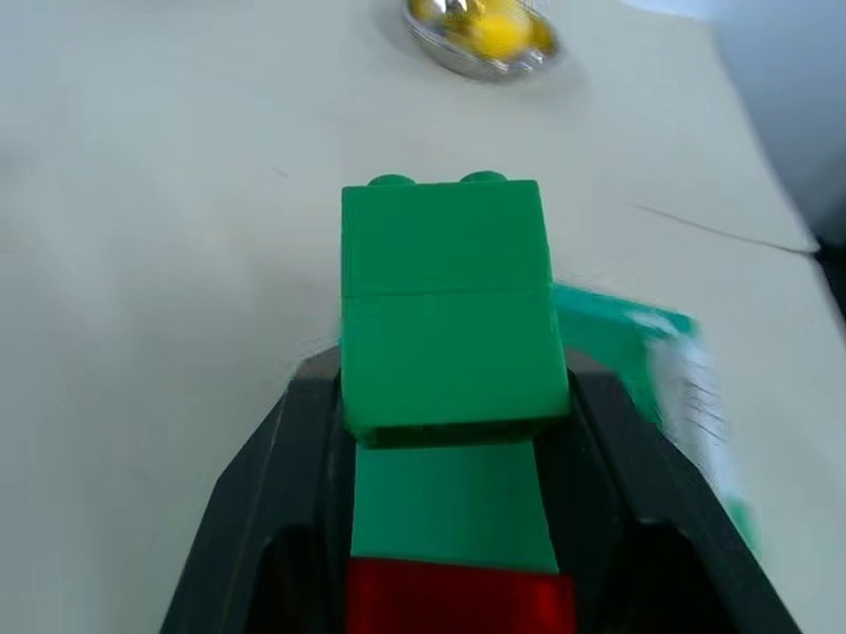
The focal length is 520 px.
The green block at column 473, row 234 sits 3 inches from the camera.
